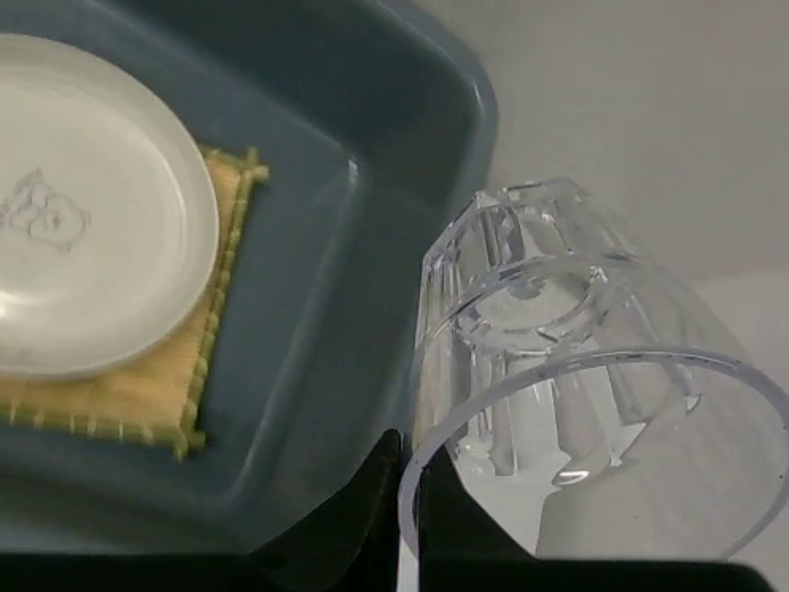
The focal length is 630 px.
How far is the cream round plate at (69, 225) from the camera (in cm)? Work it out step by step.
Real span ≈ 19.9 cm
Opposite edges: (66, 46), (66, 376)
Span in pixels = 376 - 46 = 330 px
Distance = focal length · real span / span in pixels = 630 · 19.9 / 330 = 38.0 cm
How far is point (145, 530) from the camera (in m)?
0.355
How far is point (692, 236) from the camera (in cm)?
53.7
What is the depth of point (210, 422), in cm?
44.6
